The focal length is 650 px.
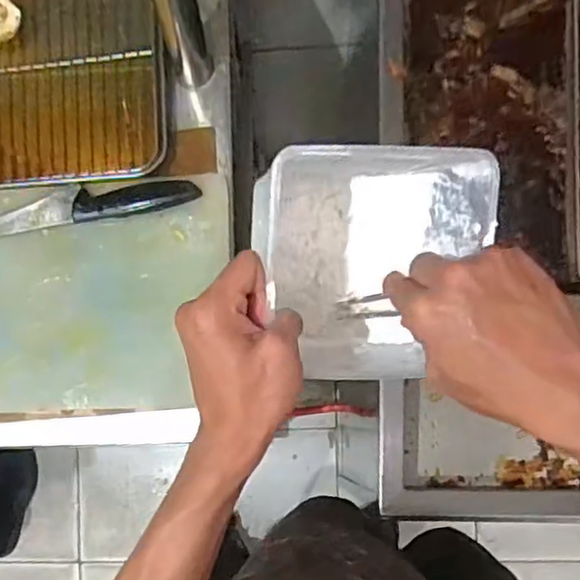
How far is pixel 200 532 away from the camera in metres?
0.369

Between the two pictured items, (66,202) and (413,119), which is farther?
(413,119)

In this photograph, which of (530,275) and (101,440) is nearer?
(530,275)

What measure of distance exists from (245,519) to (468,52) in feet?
3.528

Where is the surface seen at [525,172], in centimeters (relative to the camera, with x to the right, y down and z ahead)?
(25.3, -11.5, 79.4)

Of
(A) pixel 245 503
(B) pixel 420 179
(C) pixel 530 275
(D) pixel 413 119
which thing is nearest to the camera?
(C) pixel 530 275

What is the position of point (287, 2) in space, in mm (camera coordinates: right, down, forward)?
(-12, -386, 1056)

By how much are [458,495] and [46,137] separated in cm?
54.2

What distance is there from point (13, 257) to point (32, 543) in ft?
3.298

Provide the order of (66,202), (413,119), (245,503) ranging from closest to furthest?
(66,202) < (413,119) < (245,503)

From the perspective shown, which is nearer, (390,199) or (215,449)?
(215,449)

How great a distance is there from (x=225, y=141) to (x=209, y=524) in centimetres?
43.9

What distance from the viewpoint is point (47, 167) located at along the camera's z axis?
2.309 feet

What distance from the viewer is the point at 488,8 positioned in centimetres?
84.6

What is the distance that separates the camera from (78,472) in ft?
4.719

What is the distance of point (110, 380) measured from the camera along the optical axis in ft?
2.137

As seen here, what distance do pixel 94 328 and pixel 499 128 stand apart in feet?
1.623

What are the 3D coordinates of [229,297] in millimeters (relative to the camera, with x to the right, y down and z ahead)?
(-37, 8, 384)

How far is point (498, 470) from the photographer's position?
670 millimetres

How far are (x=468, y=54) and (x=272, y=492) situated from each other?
999 mm

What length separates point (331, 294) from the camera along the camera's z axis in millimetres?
541

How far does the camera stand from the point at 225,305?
0.382 m

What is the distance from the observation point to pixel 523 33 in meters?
0.842
